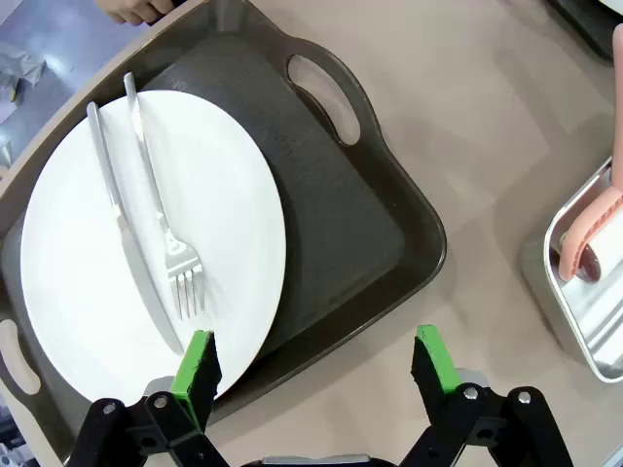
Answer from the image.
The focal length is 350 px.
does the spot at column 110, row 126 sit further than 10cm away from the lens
yes
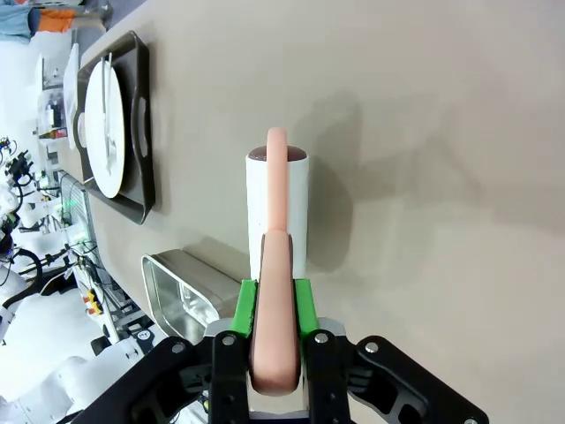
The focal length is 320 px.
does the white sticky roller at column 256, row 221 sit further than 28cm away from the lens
no
